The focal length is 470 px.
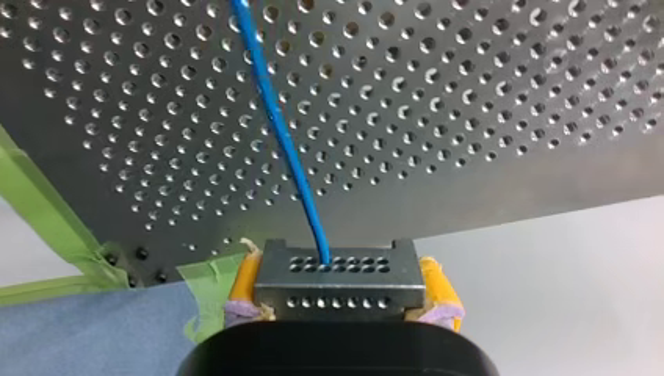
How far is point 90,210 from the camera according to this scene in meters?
0.354

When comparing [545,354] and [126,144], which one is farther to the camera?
[545,354]

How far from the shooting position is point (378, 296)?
103 millimetres

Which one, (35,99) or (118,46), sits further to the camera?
(35,99)

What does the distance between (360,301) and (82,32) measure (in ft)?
0.799

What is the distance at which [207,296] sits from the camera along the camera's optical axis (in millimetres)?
407

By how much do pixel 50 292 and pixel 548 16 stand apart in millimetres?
445

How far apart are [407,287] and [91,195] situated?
1.016 ft

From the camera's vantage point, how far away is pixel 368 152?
12.16 inches

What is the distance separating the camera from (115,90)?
0.938 ft

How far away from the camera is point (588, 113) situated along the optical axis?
0.932ft

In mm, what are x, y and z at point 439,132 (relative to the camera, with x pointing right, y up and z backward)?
(67, 44, -299)

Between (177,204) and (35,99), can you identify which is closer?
(35,99)

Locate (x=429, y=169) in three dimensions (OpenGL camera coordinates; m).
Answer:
(0.065, 0.021, -0.318)

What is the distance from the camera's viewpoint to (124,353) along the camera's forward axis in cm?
51.4

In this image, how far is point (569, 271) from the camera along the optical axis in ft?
1.266

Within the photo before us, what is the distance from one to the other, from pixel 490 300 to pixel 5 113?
392 mm
